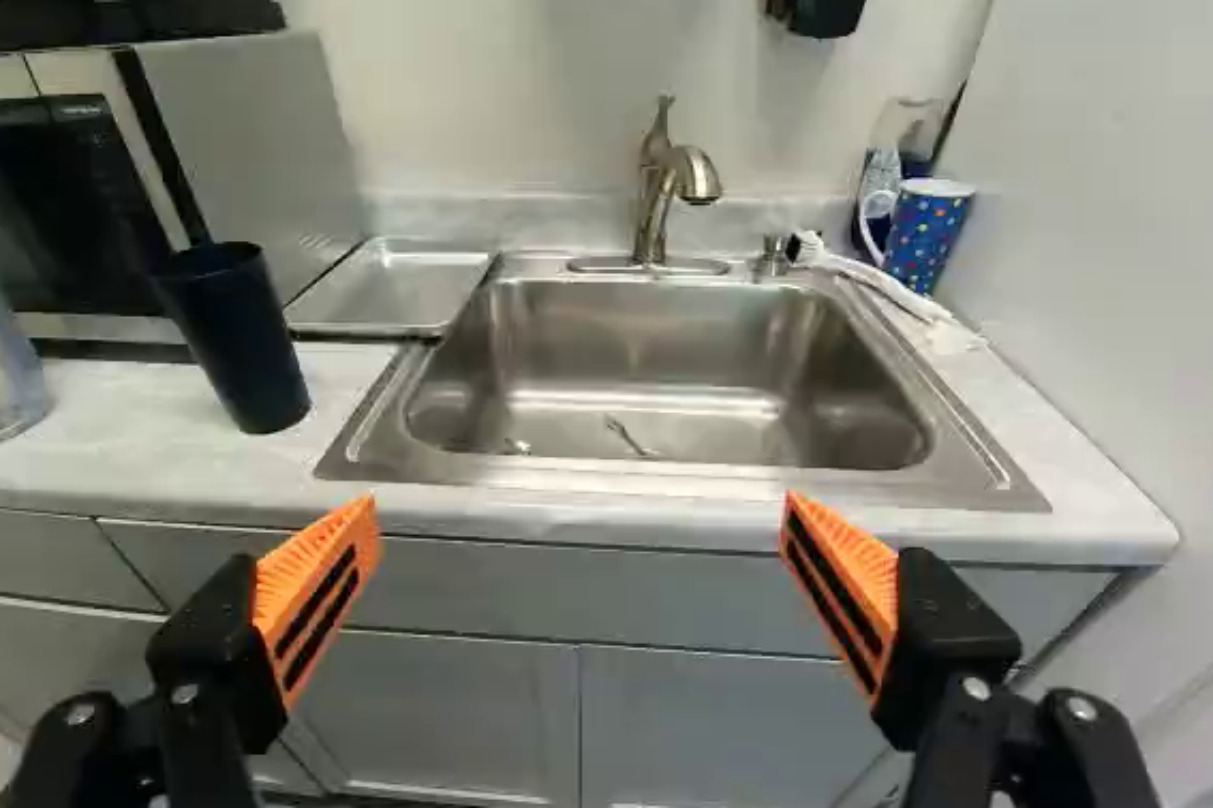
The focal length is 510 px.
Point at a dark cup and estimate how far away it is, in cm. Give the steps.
Pixel: (236, 345)
Endpoints: (192, 245), (292, 424)
Span in the image = sqrt((292 - 192)^2 + (424 - 245)^2) = 205 px
True span: about 17.5 cm
Depth = focal length * true span / span in the image = 510 * 17.5 / 205 = 43.5 cm
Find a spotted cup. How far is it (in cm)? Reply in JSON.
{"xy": [925, 238], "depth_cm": 64.0}
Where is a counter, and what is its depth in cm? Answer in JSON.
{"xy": [63, 456], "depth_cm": 45.2}
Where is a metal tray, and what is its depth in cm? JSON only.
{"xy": [396, 291], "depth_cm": 69.2}
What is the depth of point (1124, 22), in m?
0.42
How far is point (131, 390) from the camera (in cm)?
52.4
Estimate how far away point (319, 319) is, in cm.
62.3
